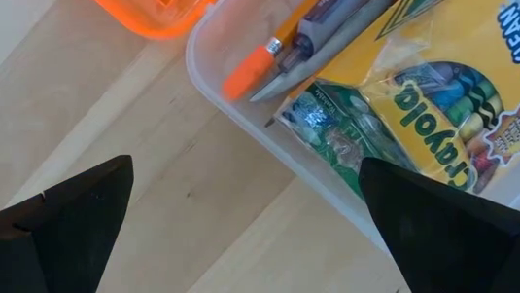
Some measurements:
Please give the three-axis offset from the jaws to the yellow-green crayon box at pixel (441, 90).
[A] 6.2 cm to the left, then 3.1 cm down, then 0.1 cm forward [B] 6.2 cm to the left, then 3.1 cm up, then 0.1 cm forward [C] 6.2 cm to the right, then 3.1 cm up, then 0.1 cm forward [D] 6.2 cm to the right, then 3.1 cm down, then 0.1 cm forward
Answer: C
